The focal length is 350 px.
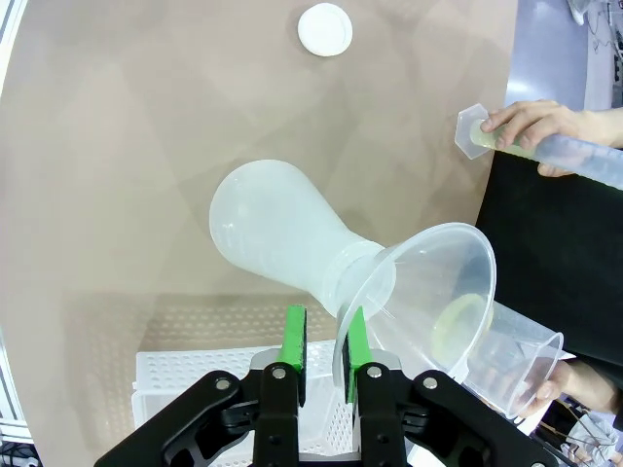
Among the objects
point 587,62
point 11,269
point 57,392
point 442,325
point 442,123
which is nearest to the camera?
point 442,325

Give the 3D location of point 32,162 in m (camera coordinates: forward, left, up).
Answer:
(0.216, 0.225, 0.060)

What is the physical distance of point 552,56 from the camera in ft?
6.442

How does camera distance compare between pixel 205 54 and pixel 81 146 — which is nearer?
pixel 81 146

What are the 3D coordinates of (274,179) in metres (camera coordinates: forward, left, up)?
(0.286, 0.032, 0.048)

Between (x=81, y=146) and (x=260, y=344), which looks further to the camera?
(x=260, y=344)

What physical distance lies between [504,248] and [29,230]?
57.0cm

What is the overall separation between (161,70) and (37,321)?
249 mm

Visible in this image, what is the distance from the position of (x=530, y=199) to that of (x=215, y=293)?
1.401ft

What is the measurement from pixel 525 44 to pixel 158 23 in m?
2.444

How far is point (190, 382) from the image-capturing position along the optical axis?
0.277 m

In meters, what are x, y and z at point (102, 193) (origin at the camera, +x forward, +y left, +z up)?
(0.254, 0.173, 0.037)

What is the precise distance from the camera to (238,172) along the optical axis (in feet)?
0.986

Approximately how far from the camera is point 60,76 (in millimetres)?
207

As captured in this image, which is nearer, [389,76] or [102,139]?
[102,139]

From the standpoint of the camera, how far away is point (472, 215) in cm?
48.5

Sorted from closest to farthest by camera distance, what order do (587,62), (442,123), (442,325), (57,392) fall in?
(442,325) → (57,392) → (442,123) → (587,62)

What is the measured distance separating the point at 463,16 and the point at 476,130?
0.526ft

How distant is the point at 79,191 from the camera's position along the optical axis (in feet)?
0.798

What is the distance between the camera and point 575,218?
1.245 ft

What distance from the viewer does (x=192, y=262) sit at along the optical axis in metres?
0.310

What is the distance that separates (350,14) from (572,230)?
386 mm

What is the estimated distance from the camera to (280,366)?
0.341ft
